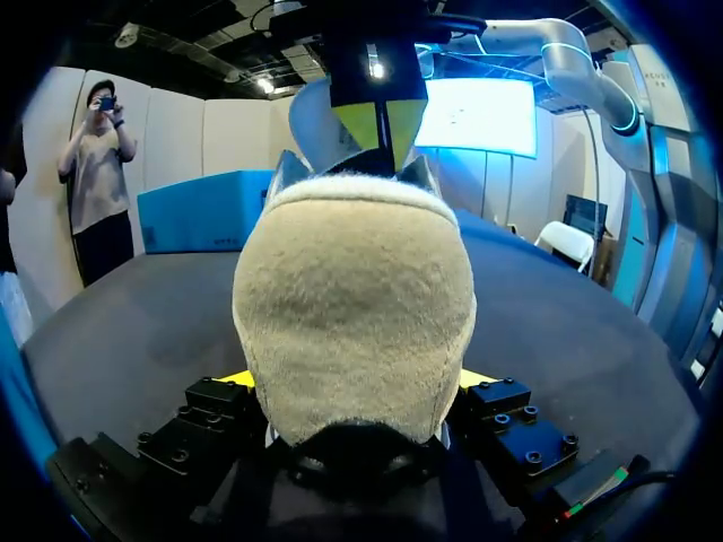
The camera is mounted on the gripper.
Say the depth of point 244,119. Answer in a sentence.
The z-distance from the camera to point 244,119 is 200.0 cm.
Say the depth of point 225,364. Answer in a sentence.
The z-distance from the camera to point 225,364 is 14.5 cm.
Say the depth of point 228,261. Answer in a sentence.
The z-distance from the camera to point 228,261 is 33.8 cm.
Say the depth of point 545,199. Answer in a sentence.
The z-distance from the camera to point 545,199 is 182.9 cm.
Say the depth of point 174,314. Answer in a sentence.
The z-distance from the camera to point 174,314 is 19.4 cm.
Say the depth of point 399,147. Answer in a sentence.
The z-distance from the camera to point 399,147 is 9.9 cm.
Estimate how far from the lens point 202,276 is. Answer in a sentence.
From the viewpoint of this photo, point 202,276 is 28.5 cm away.
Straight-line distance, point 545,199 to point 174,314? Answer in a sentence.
The actual distance between point 545,199 and point 174,314 is close to 280.3 cm.
